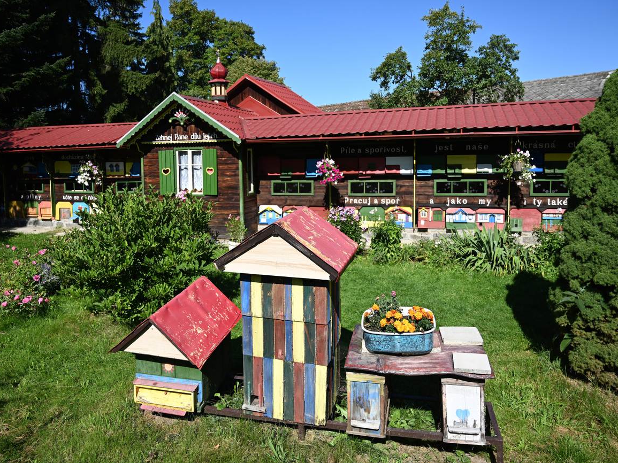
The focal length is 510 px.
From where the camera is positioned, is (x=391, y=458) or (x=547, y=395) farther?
(x=547, y=395)

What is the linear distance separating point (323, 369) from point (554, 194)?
10030 millimetres

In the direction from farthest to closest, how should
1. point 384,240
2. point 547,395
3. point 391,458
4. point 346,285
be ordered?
point 384,240, point 346,285, point 547,395, point 391,458

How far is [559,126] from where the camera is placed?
38.5 ft

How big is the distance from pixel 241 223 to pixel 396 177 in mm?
4386

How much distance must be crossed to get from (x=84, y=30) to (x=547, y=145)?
28.0 meters

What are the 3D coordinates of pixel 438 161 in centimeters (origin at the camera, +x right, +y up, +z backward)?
(339, 183, -1327)

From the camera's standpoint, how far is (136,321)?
307 inches

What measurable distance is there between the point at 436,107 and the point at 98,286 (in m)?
10.7

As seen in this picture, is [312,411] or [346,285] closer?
[312,411]

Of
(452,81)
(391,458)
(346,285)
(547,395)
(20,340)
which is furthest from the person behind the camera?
(452,81)

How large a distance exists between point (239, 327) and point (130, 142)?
8.69 meters

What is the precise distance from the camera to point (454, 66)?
26.6 m

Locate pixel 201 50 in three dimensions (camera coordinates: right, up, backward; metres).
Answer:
(-9.08, 15.29, -42.75)

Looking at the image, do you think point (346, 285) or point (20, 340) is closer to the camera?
point (20, 340)

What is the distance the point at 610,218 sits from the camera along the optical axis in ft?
19.1

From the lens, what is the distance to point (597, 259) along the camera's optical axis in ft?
18.9

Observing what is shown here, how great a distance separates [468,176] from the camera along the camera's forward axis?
13094 mm

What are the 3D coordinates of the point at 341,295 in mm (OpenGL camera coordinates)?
(600, -1176, -9323)

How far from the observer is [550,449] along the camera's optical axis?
4.73 meters

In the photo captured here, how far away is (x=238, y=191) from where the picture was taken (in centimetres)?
1406

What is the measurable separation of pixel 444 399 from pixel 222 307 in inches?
101

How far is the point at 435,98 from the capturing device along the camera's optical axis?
28214 millimetres
